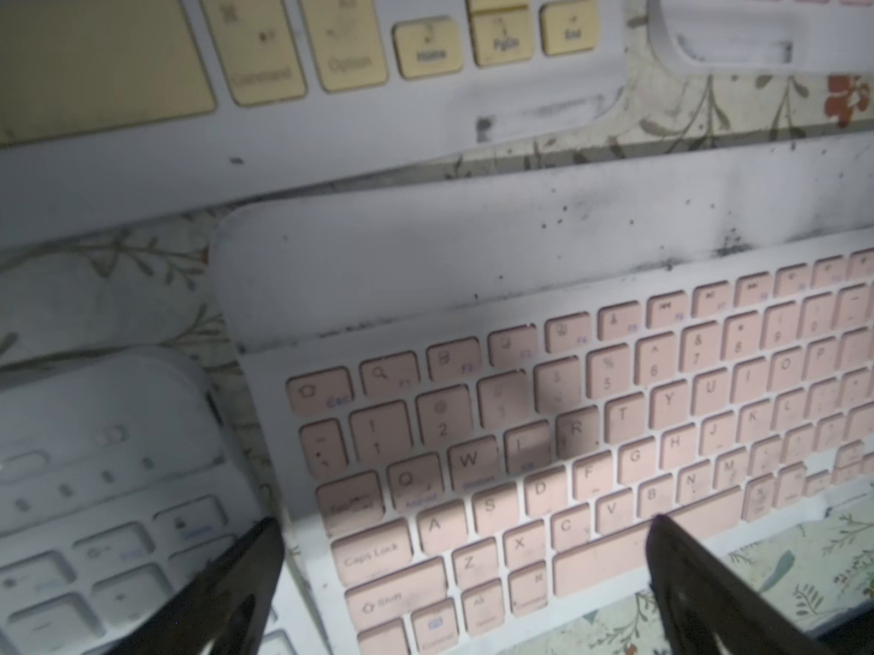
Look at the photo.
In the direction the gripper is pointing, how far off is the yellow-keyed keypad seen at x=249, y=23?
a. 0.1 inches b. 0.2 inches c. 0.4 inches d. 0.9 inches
d. 0.9 inches
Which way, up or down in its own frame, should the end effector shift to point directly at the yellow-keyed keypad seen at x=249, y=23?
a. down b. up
b. up
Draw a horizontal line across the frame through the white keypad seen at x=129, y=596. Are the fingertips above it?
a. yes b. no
a. yes
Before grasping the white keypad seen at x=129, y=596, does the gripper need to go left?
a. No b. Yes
b. Yes
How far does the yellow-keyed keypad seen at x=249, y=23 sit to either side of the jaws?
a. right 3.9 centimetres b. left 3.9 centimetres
b. left 3.9 centimetres
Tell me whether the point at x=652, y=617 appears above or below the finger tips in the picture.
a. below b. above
a. below
